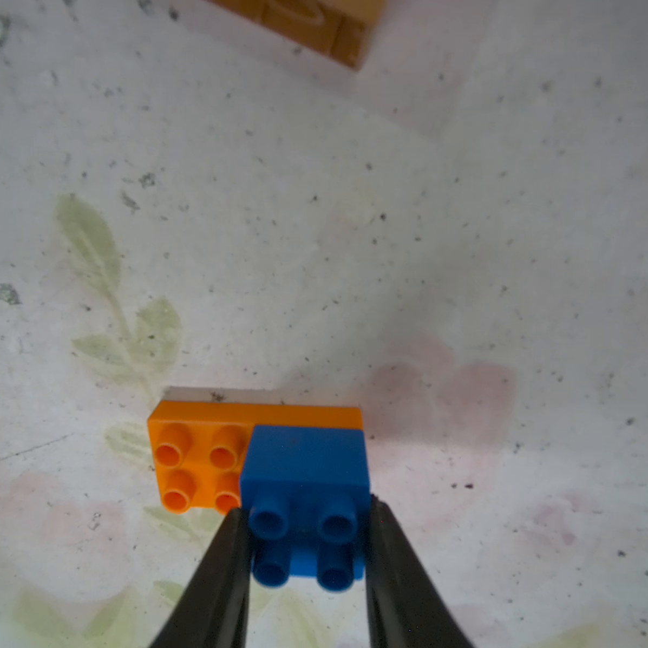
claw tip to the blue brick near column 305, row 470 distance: 1.7 centimeters
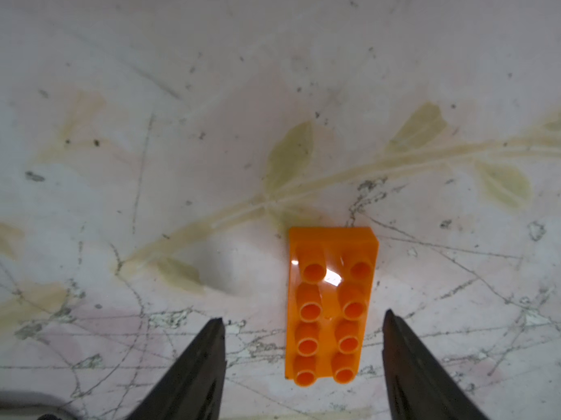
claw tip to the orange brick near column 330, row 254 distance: 2.8 centimeters
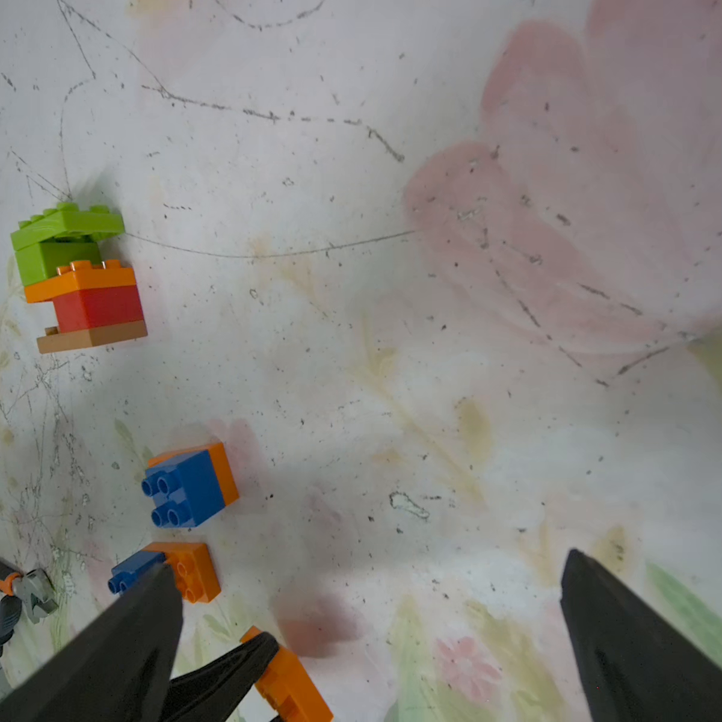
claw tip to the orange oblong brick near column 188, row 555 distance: 20.3 centimeters
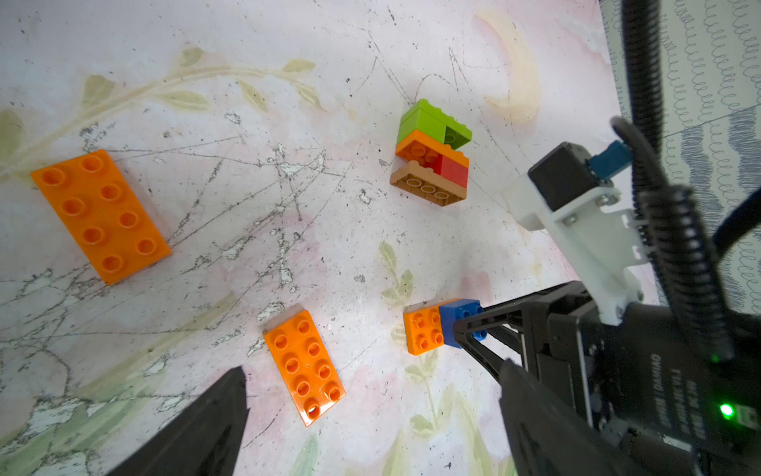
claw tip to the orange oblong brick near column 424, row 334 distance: 14.1 centimeters
